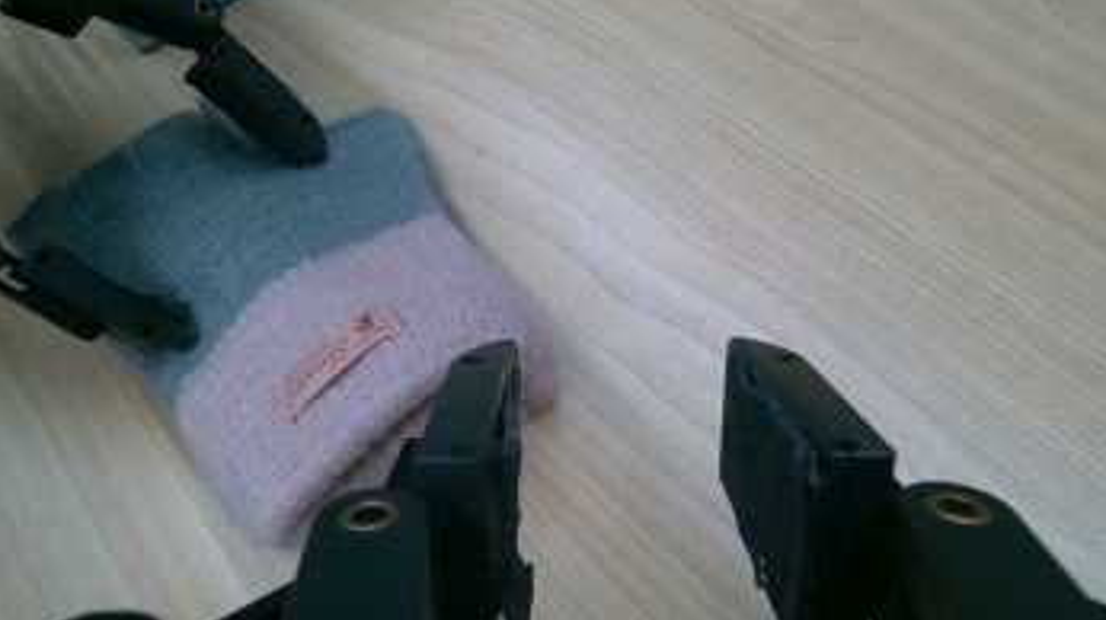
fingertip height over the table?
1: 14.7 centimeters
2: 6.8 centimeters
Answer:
2
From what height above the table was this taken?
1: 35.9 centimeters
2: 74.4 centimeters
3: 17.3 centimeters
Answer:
3
